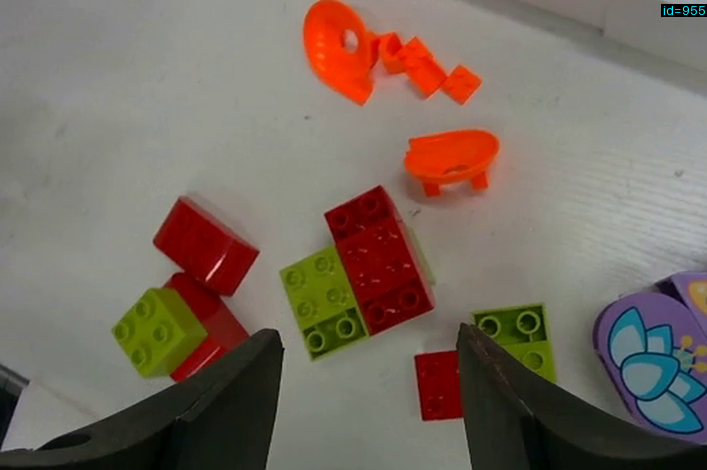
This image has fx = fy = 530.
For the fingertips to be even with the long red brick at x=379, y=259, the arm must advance 8 cm.
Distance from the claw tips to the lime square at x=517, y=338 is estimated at 10 cm.
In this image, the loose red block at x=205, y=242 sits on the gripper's left.
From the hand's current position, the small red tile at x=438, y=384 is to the right.
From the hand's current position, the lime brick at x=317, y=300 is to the left.
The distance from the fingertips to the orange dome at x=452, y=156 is 14 cm.
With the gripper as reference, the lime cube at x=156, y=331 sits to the left.
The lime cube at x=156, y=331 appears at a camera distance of 25 cm.
